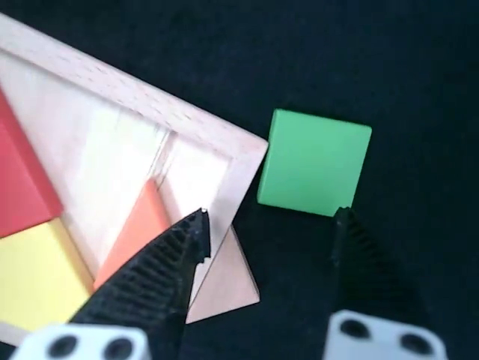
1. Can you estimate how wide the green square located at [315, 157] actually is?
The green square located at [315, 157] is approximately 0.035 m in width.
